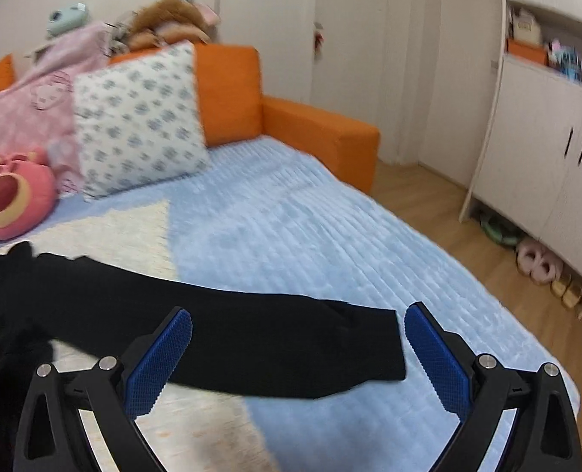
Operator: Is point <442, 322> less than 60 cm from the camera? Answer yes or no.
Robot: yes
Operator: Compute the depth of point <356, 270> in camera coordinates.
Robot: 35.1 cm
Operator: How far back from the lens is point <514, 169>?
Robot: 92.6 cm
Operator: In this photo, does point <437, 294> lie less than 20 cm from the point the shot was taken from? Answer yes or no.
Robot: no
